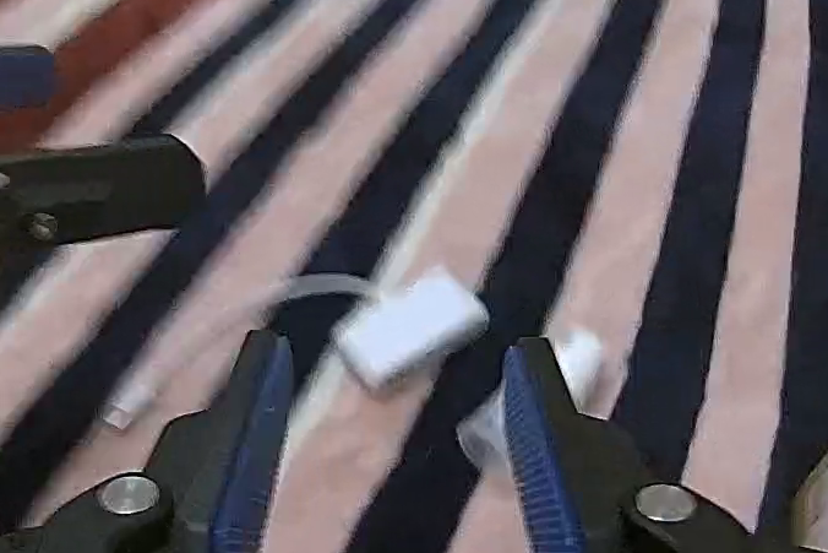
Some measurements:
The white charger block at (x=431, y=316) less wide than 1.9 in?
Yes.
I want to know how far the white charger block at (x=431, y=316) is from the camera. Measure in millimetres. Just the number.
276
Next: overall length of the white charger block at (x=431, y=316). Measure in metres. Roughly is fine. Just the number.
0.05
